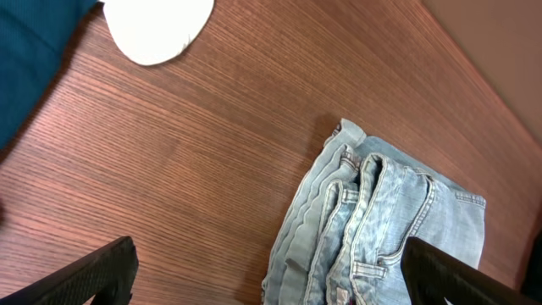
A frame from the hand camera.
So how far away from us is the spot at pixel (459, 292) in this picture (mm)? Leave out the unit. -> 68
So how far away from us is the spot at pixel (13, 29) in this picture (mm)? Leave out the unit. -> 153
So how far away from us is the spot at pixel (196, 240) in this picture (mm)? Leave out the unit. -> 230
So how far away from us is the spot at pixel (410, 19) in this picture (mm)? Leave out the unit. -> 327
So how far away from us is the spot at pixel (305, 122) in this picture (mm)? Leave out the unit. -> 271
